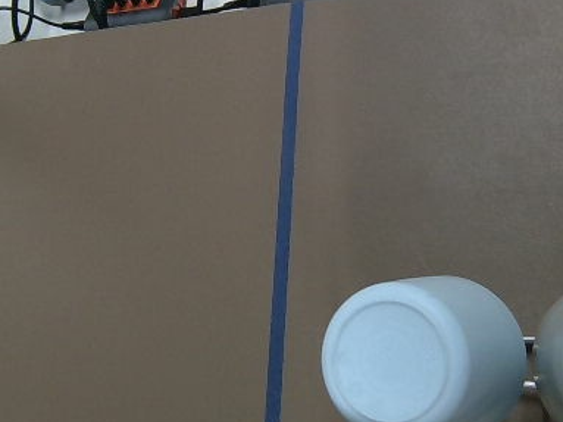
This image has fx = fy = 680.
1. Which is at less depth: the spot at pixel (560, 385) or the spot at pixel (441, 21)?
The spot at pixel (560, 385)
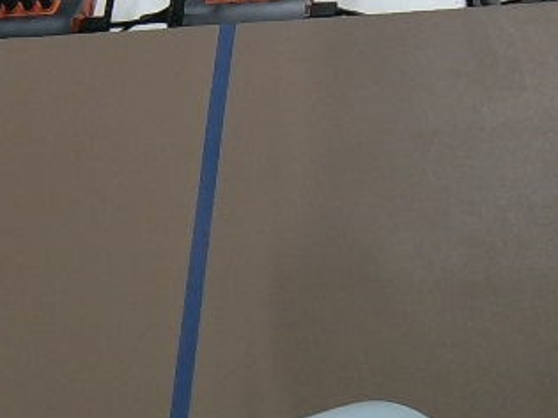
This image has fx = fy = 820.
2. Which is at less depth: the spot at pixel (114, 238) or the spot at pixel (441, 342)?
The spot at pixel (441, 342)
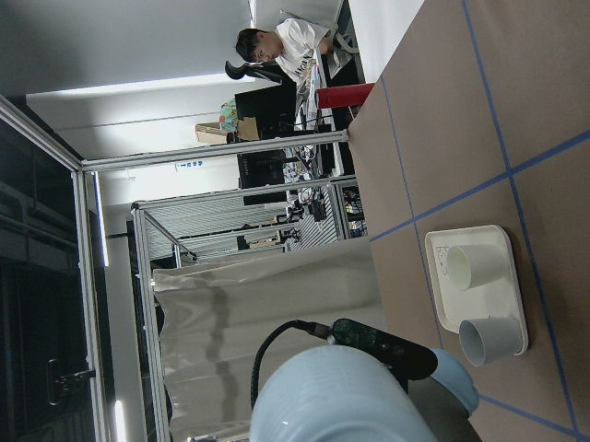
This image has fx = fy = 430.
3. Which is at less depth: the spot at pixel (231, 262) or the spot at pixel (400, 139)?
The spot at pixel (400, 139)
